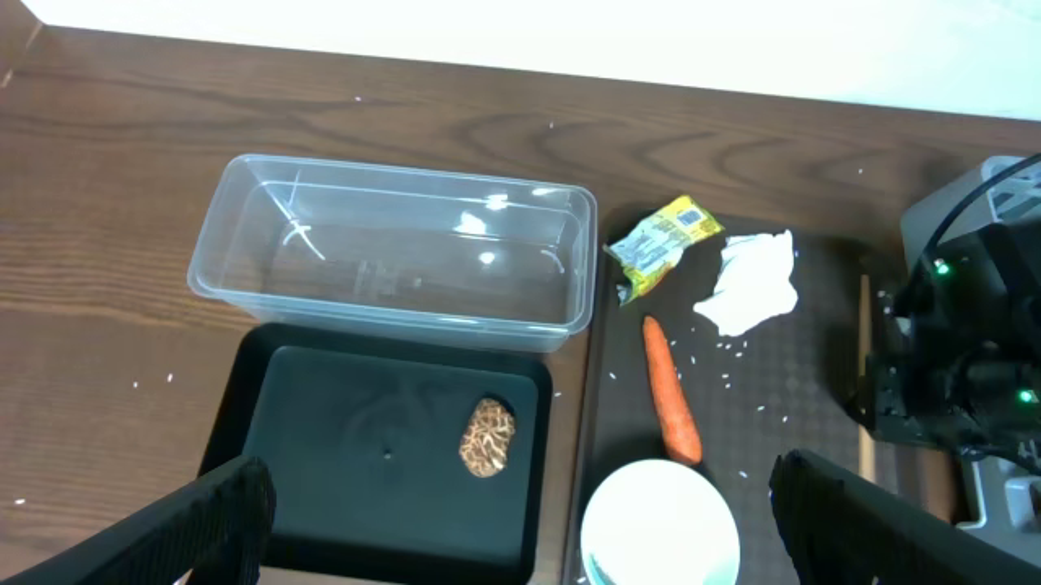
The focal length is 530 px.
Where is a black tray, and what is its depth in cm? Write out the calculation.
Pixel: (345, 407)
Endpoints: (211, 437), (540, 480)
Size in the image = √((540 − 211)² + (480 − 437)²) = 332 px
Physical size ≈ 27.5 cm
Depth = focal length × physical size / size in the image = 530 × 27.5 / 332 = 43.9 cm
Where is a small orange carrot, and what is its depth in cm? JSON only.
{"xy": [680, 436], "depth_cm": 44.6}
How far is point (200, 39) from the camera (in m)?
0.63
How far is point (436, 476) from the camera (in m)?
0.45
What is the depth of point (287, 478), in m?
0.45
